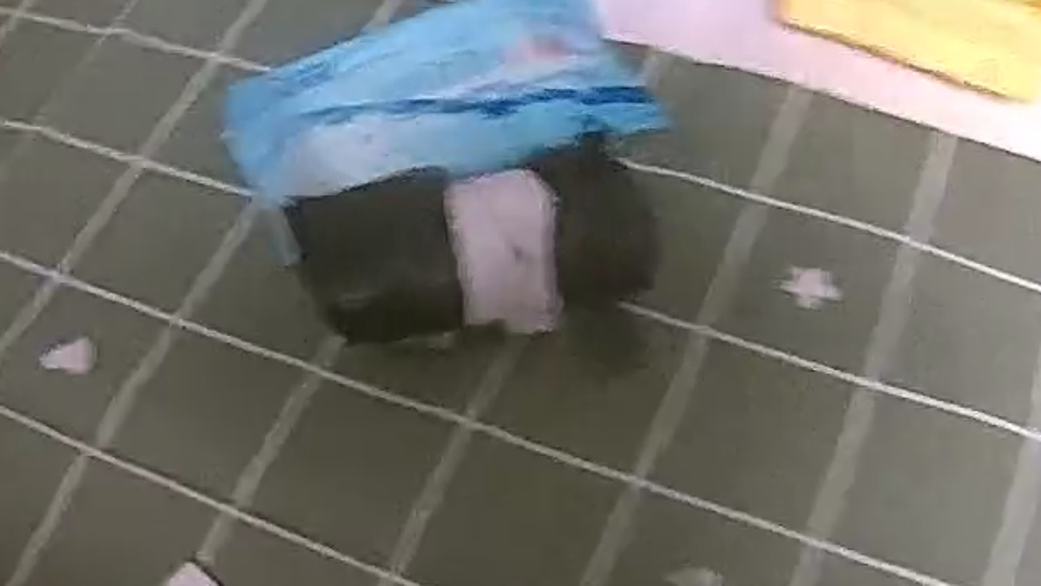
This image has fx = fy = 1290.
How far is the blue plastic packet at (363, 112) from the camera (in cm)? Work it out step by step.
Physical size ~ 12.5 cm
Edges: (229, 149), (609, 47)
Size in pixels = sqrt((609 - 229)**2 + (149 - 47)**2) = 393 px
Depth = focal length * physical size / size in pixels = 1290 * 12.5 / 393 = 41.0 cm
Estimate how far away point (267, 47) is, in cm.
43.7
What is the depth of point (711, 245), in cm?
36.1
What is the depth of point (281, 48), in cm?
43.4
